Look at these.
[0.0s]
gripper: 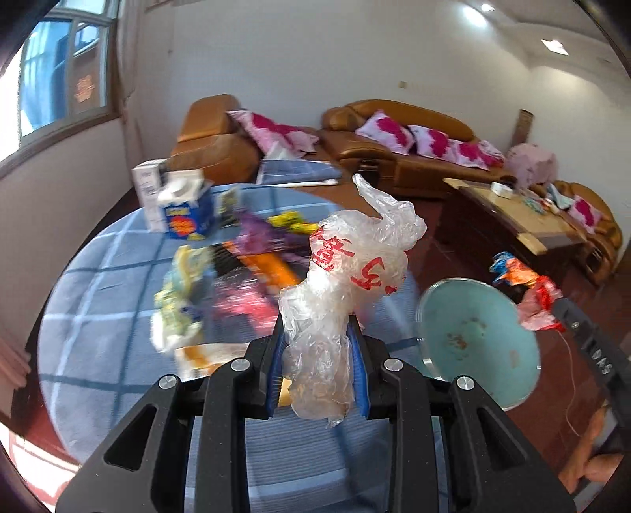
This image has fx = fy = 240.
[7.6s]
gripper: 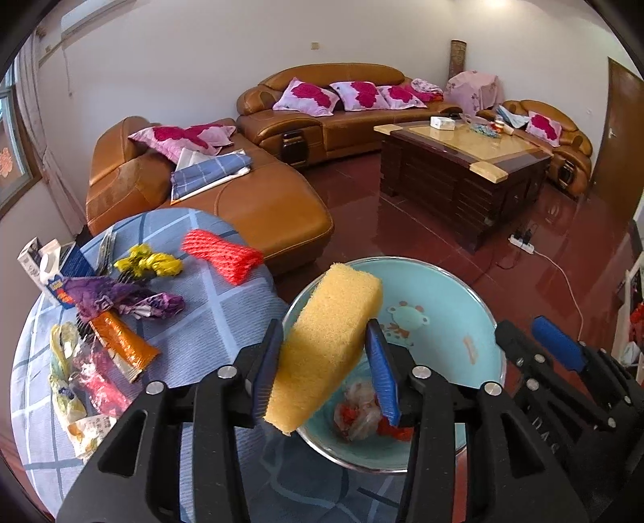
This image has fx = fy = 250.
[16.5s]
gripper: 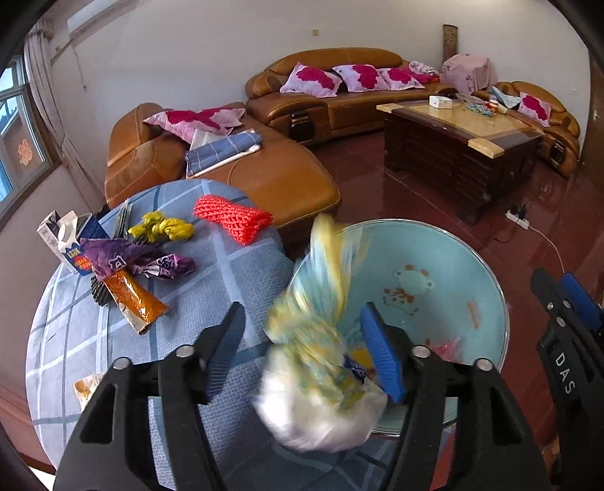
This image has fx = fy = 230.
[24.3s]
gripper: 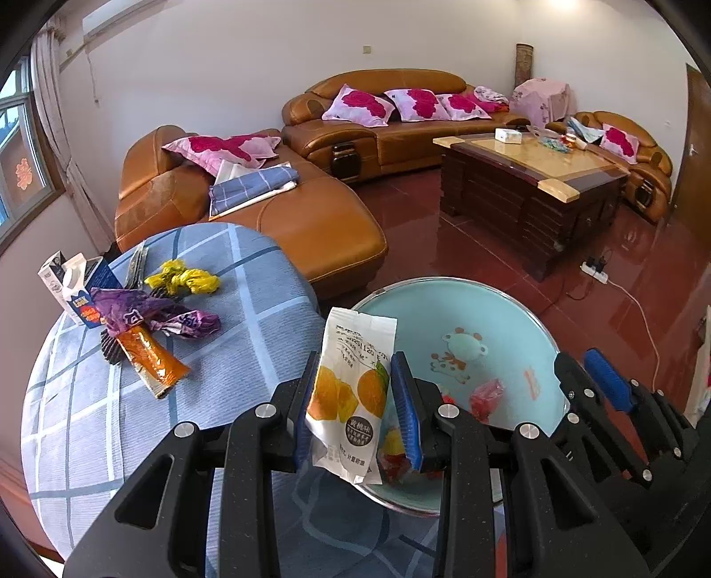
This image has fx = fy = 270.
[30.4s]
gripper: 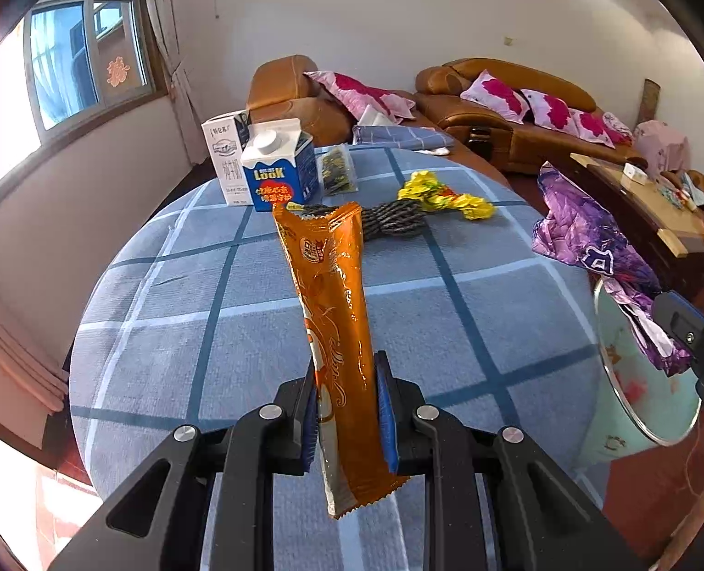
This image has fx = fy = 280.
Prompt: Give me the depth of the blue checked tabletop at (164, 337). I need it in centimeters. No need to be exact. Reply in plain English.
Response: 22 centimeters or so.

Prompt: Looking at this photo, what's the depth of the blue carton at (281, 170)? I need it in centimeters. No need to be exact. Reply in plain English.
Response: Its depth is about 30 centimeters.

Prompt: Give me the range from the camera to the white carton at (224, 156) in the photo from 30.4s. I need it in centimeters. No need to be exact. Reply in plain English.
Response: Somewhere near 31 centimeters.

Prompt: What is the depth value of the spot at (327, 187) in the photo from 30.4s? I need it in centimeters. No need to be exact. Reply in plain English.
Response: I'd estimate 36 centimeters.

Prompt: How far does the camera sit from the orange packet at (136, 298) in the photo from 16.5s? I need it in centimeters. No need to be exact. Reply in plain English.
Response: 20 centimeters, roughly.

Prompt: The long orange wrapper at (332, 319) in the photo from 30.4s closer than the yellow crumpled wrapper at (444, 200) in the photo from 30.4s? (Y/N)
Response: Y.

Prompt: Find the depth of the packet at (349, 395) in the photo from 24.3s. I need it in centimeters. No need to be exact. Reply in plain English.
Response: Roughly 10 centimeters from the viewpoint.

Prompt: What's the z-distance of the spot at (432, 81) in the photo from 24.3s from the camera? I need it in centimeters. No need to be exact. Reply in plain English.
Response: Looks like 203 centimeters.

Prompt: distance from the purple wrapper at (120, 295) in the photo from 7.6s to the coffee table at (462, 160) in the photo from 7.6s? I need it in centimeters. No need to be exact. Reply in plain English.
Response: Close to 118 centimeters.

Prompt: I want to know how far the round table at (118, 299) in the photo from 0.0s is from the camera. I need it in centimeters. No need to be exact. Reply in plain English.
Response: The depth is 25 centimeters.

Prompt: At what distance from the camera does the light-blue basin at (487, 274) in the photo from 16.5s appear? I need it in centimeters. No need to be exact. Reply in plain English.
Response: It's 18 centimeters away.

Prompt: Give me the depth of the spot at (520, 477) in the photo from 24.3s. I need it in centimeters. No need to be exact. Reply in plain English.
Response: About 5 centimeters from the camera.

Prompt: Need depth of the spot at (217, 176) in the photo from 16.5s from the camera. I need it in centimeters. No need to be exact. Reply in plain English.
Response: Close to 89 centimeters.

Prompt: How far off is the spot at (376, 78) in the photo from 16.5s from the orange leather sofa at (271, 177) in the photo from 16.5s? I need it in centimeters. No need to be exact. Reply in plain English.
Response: roughly 190 centimeters

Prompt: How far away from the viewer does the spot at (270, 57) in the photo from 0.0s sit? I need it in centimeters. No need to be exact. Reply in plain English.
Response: Roughly 178 centimeters.

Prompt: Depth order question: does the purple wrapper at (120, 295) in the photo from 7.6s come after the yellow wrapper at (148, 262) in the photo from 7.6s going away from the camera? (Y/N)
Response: N.

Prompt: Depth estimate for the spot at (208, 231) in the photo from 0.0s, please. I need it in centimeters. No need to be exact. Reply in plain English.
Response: Close to 39 centimeters.

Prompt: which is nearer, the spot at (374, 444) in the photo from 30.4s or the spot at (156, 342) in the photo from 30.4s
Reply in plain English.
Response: I'd say the spot at (374, 444) in the photo from 30.4s.

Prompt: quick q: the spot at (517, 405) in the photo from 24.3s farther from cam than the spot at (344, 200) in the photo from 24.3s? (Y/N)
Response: N.

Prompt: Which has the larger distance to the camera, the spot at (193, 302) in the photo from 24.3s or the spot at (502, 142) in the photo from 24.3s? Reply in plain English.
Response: The farther one is the spot at (502, 142) in the photo from 24.3s.

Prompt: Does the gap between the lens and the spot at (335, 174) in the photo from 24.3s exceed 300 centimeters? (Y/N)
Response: N.

